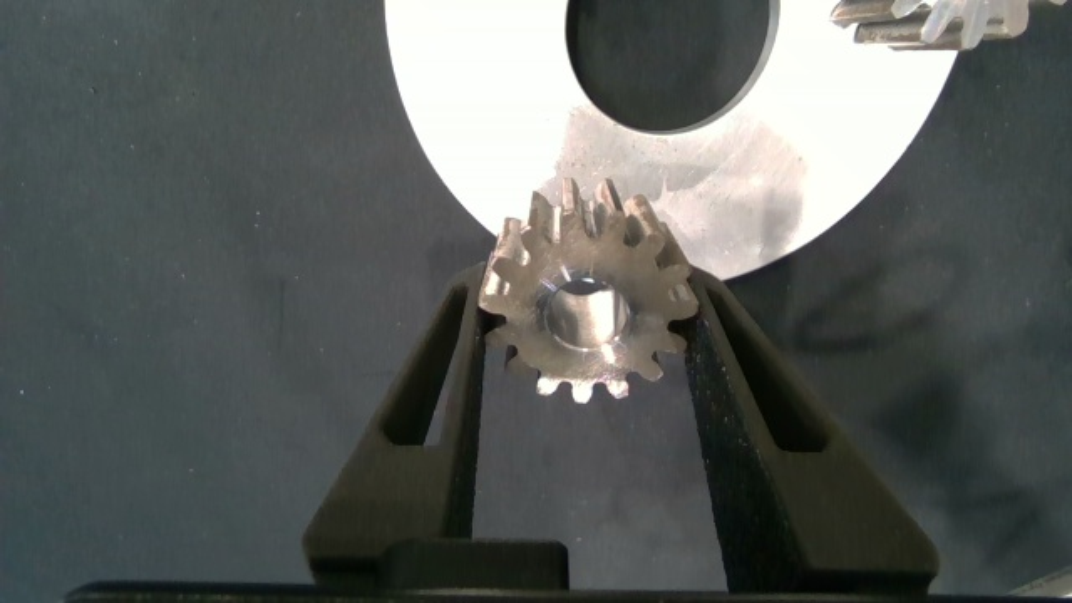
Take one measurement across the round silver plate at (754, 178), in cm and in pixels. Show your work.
Physical size ≈ 13.2 cm
Edge pixels: (419, 139), (912, 139)
Apparent size = 912 − 419 = 493 px
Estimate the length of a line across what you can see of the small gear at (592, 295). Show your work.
Physical size ≈ 4.1 cm
Edge pixels: (515, 218), (656, 359)
Apparent size = √((656 − 515)² + (359 − 218)²) = 199 px
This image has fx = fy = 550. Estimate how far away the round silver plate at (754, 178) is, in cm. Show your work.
Depth = focal length × physical size ÷ apparent size = 550 × 13.2 ÷ 493 = 14.7 cm
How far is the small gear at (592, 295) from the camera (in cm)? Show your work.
Depth = focal length × physical size ÷ apparent size = 550 × 4.1 ÷ 199 = 11.3 cm
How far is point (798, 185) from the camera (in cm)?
15.0
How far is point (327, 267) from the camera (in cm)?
16.8
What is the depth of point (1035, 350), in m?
0.173
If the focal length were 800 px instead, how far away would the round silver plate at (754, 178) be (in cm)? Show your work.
Depth = focal length × physical size ÷ apparent size = 800 × 13.2 ÷ 493 = 21.4 cm
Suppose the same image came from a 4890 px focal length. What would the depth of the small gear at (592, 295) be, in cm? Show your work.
Depth = focal length × physical size ÷ apparent size = 4890 × 4.1 ÷ 199 = 100.7 cm
